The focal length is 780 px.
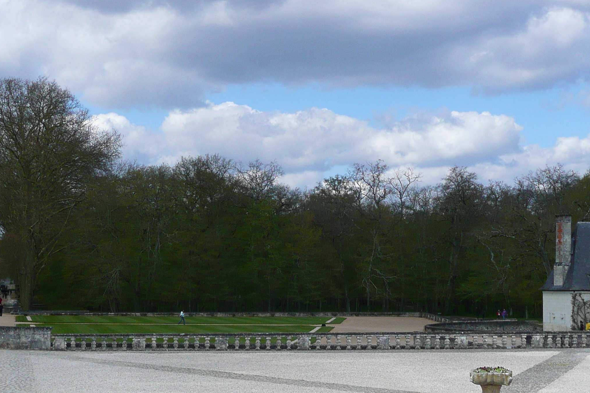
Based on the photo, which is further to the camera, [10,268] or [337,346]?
[10,268]

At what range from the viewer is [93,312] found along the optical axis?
64637 millimetres

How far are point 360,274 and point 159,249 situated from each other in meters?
20.1

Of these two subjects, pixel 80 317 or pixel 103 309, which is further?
pixel 103 309

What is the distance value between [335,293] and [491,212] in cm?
1715

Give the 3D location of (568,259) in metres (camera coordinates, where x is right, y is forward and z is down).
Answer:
(19.13, 54.91, 4.44)

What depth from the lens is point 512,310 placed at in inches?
2990

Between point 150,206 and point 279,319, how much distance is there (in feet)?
50.5

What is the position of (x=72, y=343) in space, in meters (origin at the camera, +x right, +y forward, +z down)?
(-9.36, 32.61, 6.19)

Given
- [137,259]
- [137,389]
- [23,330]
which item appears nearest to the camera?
[137,389]

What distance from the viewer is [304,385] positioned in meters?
21.6

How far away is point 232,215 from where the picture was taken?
77256 millimetres

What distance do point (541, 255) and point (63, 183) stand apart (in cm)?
3961

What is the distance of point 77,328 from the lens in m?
47.1

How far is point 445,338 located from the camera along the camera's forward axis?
36.0m

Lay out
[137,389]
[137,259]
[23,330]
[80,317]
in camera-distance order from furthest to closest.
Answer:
[137,259] > [80,317] > [23,330] > [137,389]

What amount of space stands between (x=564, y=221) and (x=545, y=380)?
33816 millimetres

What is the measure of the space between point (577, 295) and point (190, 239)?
110 feet

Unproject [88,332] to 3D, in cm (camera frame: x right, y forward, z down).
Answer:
(-1159, 4358, 766)

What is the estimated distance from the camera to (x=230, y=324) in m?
55.5

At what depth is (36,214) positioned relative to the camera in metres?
59.2

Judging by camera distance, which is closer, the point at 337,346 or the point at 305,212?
the point at 337,346

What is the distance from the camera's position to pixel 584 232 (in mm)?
56196
